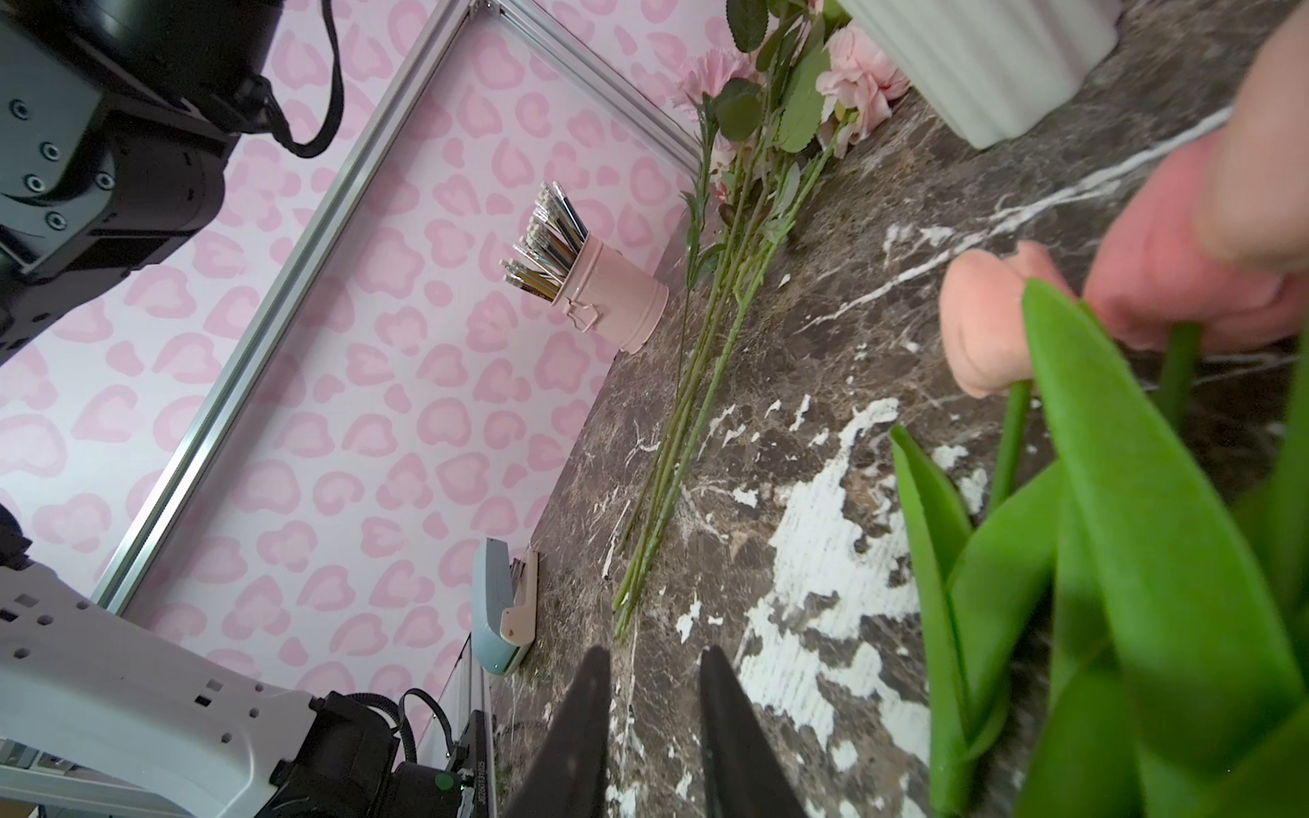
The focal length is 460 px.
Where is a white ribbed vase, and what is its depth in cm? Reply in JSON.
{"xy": [997, 61], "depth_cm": 17.4}
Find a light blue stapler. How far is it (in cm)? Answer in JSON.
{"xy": [502, 583], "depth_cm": 47.7}
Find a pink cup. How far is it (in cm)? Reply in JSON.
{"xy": [611, 299], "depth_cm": 52.2}
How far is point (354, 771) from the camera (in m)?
0.328
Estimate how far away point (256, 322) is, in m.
0.539
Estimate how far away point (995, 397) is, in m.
0.153
